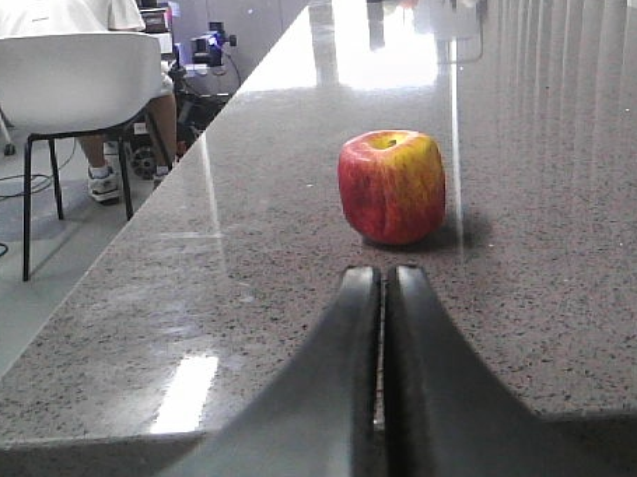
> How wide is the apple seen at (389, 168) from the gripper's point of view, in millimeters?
65
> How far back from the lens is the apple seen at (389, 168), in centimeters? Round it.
41
